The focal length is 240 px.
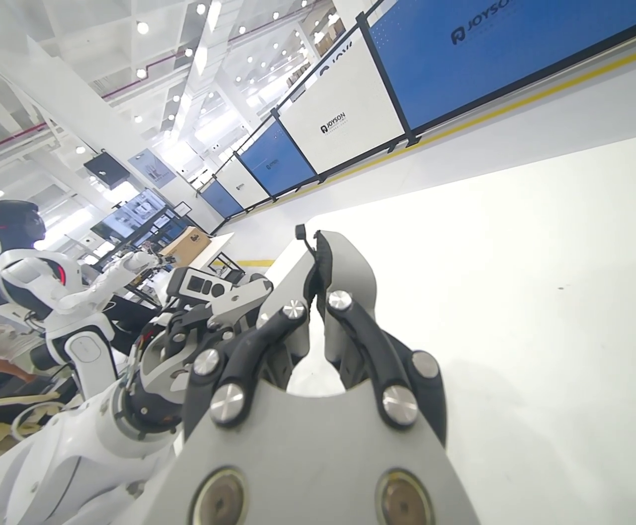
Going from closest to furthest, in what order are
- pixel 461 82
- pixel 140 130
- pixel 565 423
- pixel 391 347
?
pixel 391 347, pixel 565 423, pixel 461 82, pixel 140 130

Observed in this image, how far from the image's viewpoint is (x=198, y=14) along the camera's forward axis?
141.53 inches

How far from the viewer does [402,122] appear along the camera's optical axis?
2.300 m

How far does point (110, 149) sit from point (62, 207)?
1480 mm

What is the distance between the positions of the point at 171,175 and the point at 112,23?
2331 mm

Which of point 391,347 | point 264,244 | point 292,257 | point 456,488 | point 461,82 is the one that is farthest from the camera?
point 264,244

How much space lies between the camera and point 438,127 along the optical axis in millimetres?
2176

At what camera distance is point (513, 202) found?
302 mm

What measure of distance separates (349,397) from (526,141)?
1.909 m

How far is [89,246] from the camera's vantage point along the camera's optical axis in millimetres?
3875

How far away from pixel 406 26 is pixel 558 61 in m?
1.086

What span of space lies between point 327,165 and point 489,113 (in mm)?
1845

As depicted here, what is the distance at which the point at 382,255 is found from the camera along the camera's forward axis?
387 millimetres

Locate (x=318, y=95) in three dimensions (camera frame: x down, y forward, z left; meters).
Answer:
(-1.775, 2.528, 0.044)

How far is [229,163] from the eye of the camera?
4074mm

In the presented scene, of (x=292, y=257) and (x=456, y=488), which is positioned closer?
(x=456, y=488)

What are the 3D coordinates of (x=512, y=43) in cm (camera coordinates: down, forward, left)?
(-144.9, 154.9, -131.2)

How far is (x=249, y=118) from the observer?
5000 mm

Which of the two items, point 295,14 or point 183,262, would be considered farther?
point 295,14

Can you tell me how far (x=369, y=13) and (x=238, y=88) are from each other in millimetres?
4032

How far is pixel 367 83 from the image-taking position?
2.201 meters

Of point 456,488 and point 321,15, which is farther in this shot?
point 321,15

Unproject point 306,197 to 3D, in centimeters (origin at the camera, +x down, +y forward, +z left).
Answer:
(-76.9, 315.4, 21.3)
